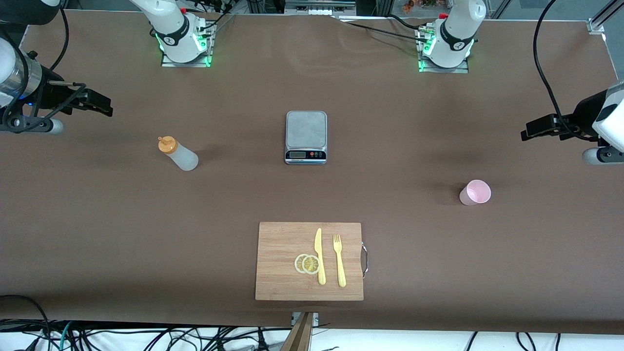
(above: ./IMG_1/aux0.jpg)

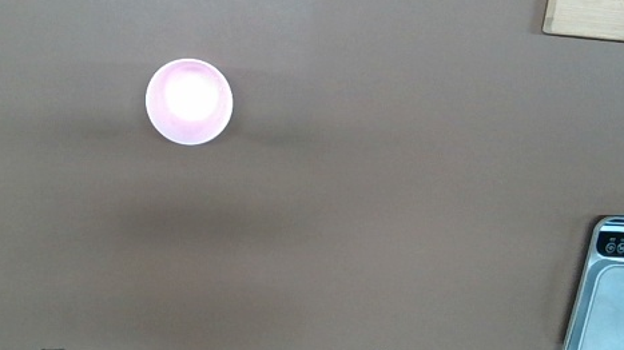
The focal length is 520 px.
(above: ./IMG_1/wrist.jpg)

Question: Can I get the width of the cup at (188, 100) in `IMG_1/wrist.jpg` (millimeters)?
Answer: 79 millimeters

